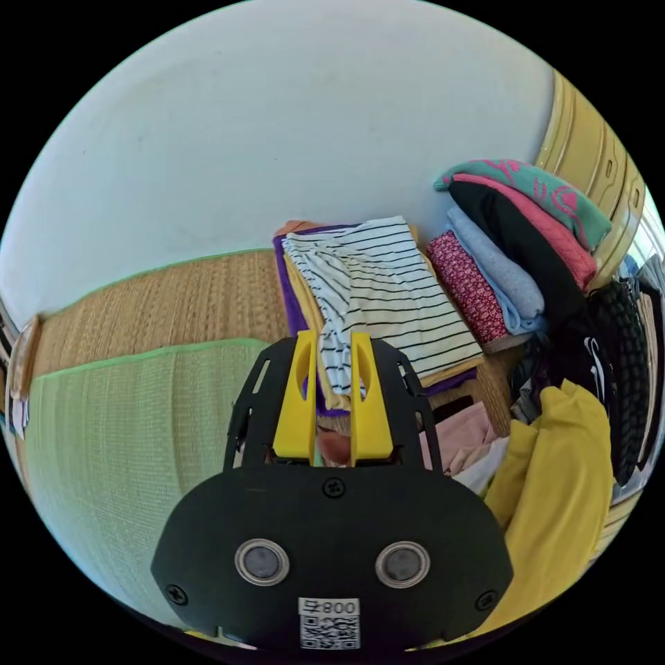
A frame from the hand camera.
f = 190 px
point (320, 324) distance from viewpoint ... 351 millimetres
